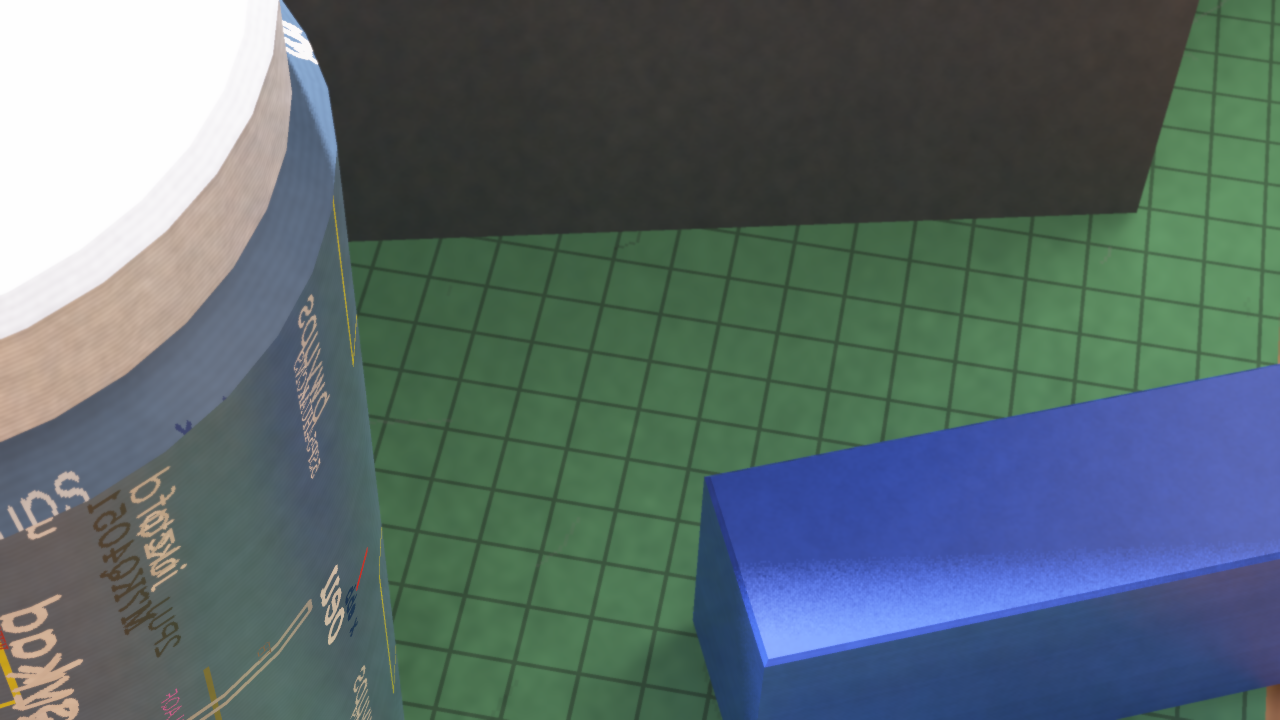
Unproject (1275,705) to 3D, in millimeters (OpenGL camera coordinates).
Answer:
(82, -45, -314)

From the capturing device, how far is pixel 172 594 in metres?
0.198

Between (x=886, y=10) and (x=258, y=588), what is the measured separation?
5.83 inches

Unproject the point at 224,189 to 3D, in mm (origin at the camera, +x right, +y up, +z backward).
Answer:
(-31, 13, -179)

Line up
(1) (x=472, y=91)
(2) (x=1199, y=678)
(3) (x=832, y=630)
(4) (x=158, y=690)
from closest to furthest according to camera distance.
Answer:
(4) (x=158, y=690), (3) (x=832, y=630), (2) (x=1199, y=678), (1) (x=472, y=91)

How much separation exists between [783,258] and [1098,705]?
0.085 m

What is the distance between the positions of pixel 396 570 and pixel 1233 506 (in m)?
0.109

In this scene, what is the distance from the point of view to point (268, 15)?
185mm

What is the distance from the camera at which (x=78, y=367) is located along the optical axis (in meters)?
0.175

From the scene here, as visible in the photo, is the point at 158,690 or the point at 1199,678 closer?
the point at 158,690

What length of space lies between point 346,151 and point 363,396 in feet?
0.384

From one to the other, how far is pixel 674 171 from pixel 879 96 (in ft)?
0.104

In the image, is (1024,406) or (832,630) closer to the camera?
(832,630)

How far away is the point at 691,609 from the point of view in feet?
1.049

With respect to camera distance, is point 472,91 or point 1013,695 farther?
point 472,91

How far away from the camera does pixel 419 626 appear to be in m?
0.317

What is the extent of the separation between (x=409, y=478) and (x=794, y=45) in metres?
0.079

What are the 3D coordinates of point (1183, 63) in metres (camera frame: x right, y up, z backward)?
(0.085, 0.047, -0.380)

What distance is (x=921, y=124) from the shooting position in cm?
34.3

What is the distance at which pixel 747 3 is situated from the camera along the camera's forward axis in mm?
321

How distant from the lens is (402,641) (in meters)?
0.316

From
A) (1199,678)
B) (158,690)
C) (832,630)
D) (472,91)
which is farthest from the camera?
(472,91)

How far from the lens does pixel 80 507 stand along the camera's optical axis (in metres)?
0.181
